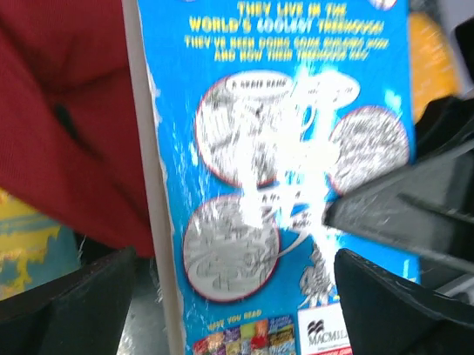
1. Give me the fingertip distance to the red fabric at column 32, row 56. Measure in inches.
Approximately 7.3 in.
